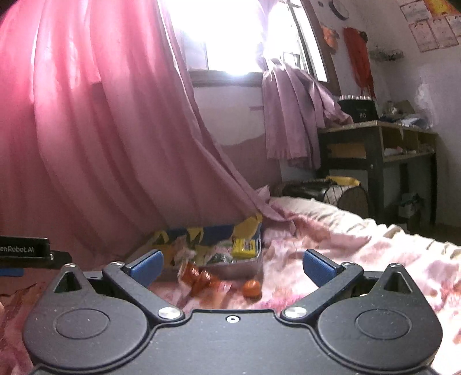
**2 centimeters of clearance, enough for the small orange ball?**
No

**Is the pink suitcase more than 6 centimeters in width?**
I can't find the pink suitcase in this picture.

